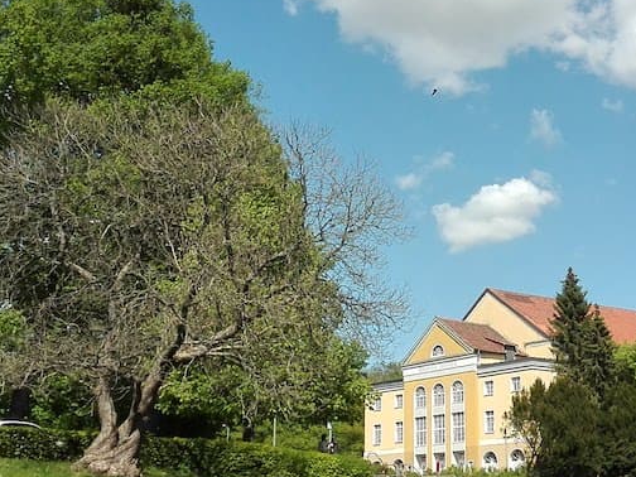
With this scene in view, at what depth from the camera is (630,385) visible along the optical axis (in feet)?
175

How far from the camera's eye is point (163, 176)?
1047 inches

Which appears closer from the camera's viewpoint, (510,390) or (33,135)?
(33,135)

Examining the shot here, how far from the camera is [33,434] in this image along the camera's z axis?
103ft

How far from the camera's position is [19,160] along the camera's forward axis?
28650 mm

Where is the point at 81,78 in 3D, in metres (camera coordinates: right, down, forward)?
(-8.32, -5.70, 36.42)

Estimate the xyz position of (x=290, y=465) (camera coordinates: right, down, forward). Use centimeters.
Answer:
(-89, 802, 3632)

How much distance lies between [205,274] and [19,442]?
10.5 metres

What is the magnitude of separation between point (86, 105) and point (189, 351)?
48.7 ft

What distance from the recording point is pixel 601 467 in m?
50.6

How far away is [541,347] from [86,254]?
55.4m

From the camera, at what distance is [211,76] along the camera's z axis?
38760 mm

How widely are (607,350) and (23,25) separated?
39387 millimetres

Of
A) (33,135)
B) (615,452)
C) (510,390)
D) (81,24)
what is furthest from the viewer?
(510,390)

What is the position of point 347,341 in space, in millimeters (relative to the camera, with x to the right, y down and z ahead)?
(817, 2707, 26671)

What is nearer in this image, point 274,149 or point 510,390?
point 274,149

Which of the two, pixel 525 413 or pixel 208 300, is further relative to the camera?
pixel 525 413

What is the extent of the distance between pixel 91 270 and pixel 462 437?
5519 cm

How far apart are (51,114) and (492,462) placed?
5316 centimetres

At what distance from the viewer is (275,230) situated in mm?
25769

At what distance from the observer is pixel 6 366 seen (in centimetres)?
2646

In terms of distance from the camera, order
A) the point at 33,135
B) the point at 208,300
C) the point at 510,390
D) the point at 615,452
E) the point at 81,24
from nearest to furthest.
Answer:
the point at 208,300, the point at 33,135, the point at 81,24, the point at 615,452, the point at 510,390

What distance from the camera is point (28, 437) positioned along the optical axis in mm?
31409
